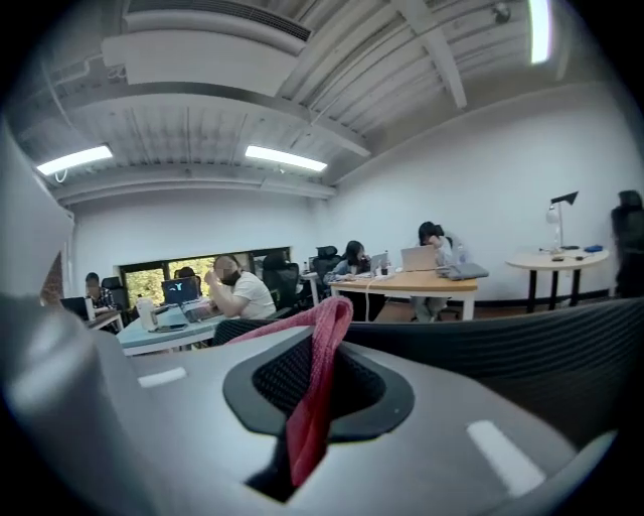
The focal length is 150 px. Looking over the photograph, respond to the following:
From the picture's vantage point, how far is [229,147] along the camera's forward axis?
6.214 feet

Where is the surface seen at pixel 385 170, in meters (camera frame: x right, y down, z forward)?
(1.030, -1.396, 2.218)

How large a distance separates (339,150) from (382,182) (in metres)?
1.074

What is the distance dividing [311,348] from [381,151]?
286.6cm

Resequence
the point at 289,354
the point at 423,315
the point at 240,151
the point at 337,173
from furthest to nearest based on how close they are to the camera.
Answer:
the point at 337,173 → the point at 240,151 → the point at 423,315 → the point at 289,354

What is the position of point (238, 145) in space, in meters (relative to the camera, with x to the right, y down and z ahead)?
(-1.341, -1.740, 1.916)

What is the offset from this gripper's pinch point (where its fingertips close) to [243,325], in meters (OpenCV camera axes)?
(-0.086, 0.028, 0.048)

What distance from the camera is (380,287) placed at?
1.032m

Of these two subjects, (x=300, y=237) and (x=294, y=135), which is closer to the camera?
(x=294, y=135)

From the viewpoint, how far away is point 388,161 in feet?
7.041

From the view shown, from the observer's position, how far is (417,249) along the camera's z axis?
1.206m

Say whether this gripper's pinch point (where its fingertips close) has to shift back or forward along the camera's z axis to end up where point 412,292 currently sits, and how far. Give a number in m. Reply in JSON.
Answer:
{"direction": "forward", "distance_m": 0.751}

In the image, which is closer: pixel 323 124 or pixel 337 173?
pixel 323 124

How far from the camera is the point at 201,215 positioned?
232.1cm

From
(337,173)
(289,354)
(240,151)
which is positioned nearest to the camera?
(289,354)

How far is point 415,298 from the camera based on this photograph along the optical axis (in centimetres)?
136.4

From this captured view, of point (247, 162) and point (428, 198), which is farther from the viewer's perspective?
point (247, 162)

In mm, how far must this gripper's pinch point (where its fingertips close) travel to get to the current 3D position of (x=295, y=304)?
1345

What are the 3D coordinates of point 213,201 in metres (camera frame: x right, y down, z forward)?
(-2.100, -1.039, 2.448)

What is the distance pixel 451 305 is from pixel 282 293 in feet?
7.460

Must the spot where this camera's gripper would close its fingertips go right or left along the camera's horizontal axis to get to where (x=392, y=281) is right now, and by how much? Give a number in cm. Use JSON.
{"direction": "right", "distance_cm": 52.5}

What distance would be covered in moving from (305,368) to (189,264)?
3237mm

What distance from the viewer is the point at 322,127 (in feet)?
5.363

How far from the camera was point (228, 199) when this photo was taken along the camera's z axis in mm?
2617

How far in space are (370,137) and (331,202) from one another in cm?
154.1

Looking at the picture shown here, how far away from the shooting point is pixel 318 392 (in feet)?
0.262

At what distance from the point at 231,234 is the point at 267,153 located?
5.713 feet
